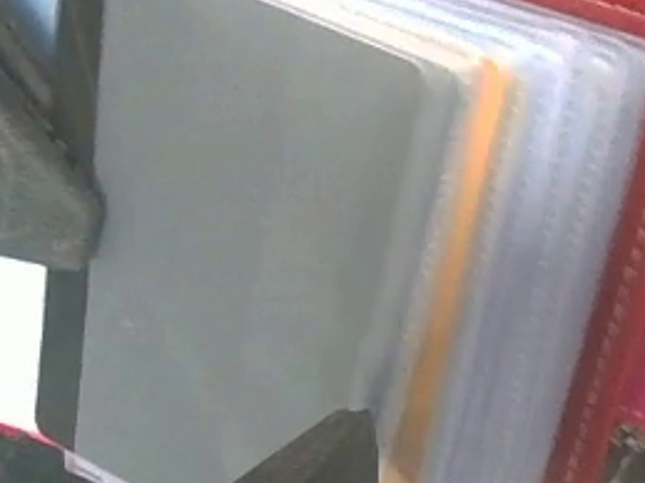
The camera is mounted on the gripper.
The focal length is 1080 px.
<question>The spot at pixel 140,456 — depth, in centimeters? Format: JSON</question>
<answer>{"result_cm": 18.2}</answer>
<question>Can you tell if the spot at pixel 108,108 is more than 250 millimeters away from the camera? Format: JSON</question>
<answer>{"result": false}</answer>
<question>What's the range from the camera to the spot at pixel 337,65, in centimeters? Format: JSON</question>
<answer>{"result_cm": 14.1}</answer>
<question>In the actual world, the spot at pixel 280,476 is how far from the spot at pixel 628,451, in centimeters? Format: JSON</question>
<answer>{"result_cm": 6.8}</answer>
